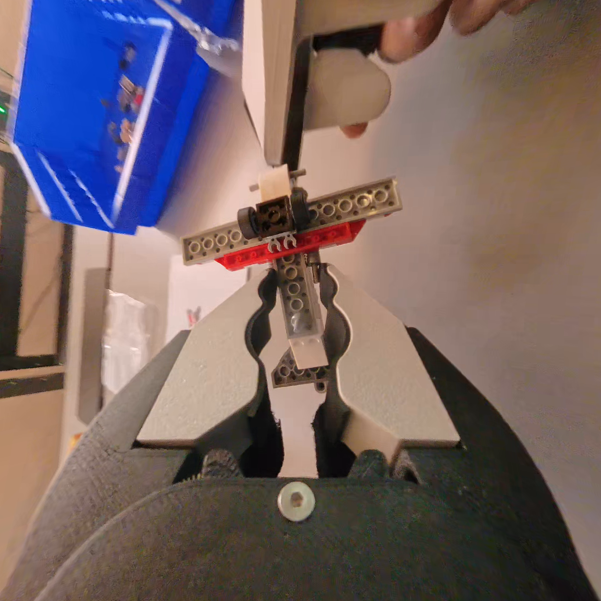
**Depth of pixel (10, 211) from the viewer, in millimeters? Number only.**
1645

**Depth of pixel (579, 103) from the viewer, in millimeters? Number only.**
135

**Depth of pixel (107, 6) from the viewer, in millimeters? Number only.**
310

